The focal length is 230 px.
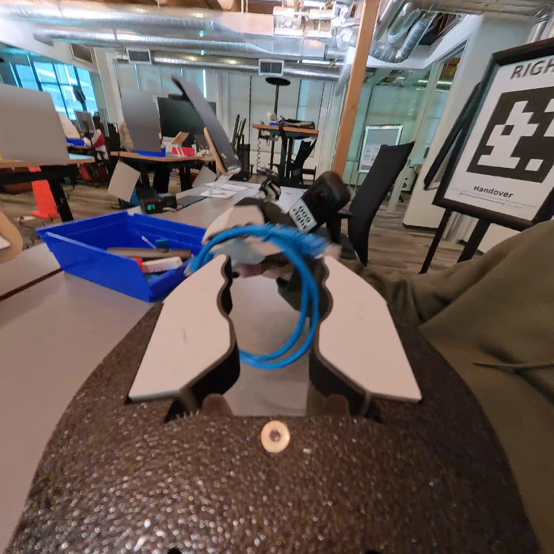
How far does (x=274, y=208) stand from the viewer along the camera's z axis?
30.2cm

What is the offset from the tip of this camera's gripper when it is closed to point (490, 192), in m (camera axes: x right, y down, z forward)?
(0.473, -0.176, 0.371)

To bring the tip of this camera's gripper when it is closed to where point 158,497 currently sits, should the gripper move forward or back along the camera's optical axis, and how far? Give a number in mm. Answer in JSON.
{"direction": "back", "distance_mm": 102}

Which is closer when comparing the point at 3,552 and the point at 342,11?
the point at 3,552

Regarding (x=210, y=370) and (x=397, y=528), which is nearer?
(x=397, y=528)

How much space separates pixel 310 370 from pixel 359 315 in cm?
2.7

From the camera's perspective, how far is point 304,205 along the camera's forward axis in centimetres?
29.9

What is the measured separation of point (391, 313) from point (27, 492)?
0.354 m

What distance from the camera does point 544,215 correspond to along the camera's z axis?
0.436m

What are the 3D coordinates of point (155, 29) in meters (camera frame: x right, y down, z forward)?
(-2.424, -4.950, 4.644)

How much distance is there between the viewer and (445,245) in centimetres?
329.4

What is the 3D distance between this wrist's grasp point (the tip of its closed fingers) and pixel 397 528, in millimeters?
119

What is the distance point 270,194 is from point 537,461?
1.412m

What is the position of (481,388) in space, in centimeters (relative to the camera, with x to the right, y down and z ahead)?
(20.2, 11.0, 23.0)

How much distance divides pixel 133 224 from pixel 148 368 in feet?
2.370

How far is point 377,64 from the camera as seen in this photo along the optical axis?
4.106 m

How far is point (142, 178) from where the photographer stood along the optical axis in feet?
10.273

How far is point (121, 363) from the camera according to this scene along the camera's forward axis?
6.8cm

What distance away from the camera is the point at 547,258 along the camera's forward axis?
26.7 centimetres

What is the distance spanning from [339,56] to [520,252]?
6621 mm

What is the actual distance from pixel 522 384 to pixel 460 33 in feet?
15.954

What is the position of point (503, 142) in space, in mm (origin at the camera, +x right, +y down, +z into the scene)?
(472, -282, 485)

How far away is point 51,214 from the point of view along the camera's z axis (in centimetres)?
273.6

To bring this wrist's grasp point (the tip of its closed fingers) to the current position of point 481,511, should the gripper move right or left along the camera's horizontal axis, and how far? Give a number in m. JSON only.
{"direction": "right", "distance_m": 0.036}

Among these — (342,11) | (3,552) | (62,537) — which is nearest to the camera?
(62,537)

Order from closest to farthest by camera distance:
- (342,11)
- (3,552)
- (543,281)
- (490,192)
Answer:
(3,552)
(543,281)
(490,192)
(342,11)

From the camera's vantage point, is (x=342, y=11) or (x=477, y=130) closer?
(x=477, y=130)
